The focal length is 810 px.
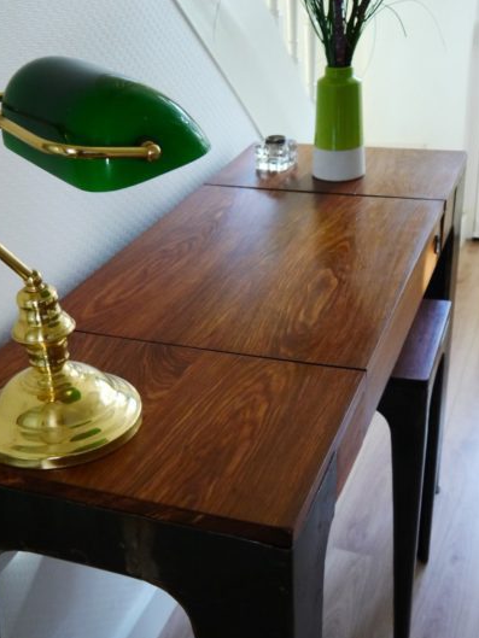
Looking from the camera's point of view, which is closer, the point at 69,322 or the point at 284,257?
the point at 69,322

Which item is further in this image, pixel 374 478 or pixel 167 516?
pixel 374 478

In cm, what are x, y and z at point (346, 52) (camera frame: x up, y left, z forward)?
(47, -19, 146)

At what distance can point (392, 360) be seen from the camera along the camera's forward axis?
44.7 inches

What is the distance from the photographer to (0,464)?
2.62ft

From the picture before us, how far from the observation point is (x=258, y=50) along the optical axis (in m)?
1.88

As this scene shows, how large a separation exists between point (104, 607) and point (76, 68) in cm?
104

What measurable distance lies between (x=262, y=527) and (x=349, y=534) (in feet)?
4.02

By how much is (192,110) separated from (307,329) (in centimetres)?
75

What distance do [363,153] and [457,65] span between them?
1.81 m

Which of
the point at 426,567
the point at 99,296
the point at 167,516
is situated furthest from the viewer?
the point at 426,567

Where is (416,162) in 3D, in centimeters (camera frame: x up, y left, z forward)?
(31, -35, 162)

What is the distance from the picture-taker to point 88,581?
1386 millimetres

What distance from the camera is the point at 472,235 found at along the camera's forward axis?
3533 millimetres

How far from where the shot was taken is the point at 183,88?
5.18 feet

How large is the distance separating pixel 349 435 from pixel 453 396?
1.57 meters

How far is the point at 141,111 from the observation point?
2.23 feet

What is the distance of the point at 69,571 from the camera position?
51.9 inches

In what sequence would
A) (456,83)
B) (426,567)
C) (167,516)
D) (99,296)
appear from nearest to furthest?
(167,516) → (99,296) → (426,567) → (456,83)

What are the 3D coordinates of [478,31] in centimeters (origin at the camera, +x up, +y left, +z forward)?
(110, -92, 320)

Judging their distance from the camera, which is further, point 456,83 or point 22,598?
point 456,83

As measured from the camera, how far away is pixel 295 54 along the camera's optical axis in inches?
102

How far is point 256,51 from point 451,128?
63.0 inches
